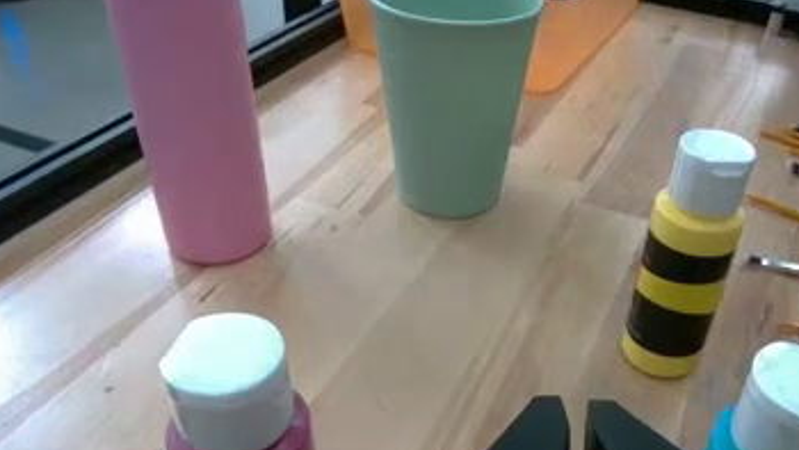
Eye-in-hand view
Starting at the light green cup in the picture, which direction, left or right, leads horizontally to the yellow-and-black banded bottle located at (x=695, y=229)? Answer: right
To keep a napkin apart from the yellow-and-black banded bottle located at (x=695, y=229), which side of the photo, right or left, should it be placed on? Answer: left
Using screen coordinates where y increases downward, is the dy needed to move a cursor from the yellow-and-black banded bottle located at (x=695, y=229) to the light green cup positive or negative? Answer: negative
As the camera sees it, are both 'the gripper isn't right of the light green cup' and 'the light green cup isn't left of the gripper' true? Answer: no
